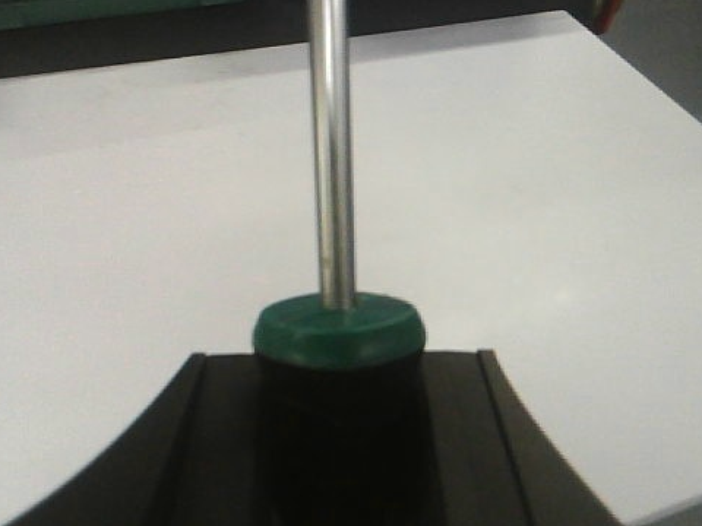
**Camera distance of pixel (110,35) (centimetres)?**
The distance from the camera to pixel (110,35) is 85.4 centimetres.

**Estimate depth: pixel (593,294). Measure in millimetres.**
In this image, the depth of pixel (593,294) is roughly 666 millimetres.

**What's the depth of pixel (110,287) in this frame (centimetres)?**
Looking through the camera, pixel (110,287) is about 62.4 centimetres away.

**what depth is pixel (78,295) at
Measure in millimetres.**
The distance from the camera to pixel (78,295) is 613 millimetres.

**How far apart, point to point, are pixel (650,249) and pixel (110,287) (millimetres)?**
Going straight from pixel (650,249) to pixel (110,287) covers 511 millimetres.

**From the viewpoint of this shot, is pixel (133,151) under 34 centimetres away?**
Nope.

